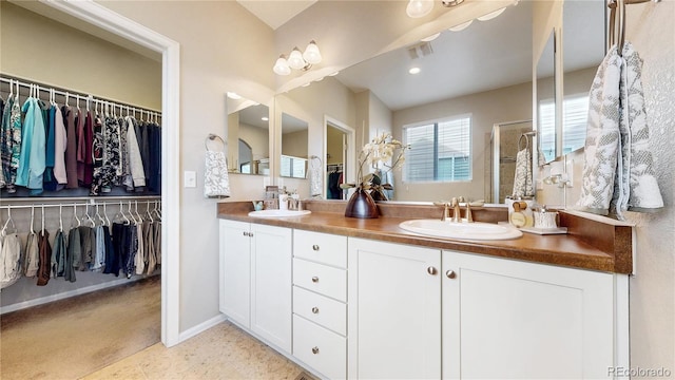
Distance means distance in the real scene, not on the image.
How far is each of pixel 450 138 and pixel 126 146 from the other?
290 cm

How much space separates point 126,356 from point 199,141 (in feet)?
4.76

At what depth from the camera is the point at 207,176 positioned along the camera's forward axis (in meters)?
1.70

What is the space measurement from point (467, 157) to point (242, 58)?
1.97 metres

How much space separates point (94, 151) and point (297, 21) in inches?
86.0

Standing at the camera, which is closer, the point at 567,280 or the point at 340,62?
the point at 567,280

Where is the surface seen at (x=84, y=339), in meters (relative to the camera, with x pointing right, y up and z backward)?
(-1.75, -1.03, -1.61)

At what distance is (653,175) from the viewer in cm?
45

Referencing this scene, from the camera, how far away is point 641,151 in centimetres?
46

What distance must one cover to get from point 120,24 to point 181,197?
1067mm

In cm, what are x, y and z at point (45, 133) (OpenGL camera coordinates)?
(-234, 45, -187)

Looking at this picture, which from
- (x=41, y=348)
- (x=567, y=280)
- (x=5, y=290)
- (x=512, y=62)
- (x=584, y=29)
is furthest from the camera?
(x=5, y=290)

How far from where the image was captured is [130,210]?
99.7 inches

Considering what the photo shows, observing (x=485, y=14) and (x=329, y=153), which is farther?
(x=329, y=153)

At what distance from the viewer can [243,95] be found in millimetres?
2031

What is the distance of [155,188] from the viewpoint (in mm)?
2602

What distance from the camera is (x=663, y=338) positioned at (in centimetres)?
46

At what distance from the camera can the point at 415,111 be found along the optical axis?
152cm

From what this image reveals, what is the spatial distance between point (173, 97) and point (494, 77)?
199 cm

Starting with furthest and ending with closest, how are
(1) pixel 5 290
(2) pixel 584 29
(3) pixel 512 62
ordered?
(1) pixel 5 290 → (3) pixel 512 62 → (2) pixel 584 29

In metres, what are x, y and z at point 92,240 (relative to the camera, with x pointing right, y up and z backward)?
(-2.26, -0.46, -2.15)

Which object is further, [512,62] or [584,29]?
[512,62]

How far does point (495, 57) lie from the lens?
51.3 inches
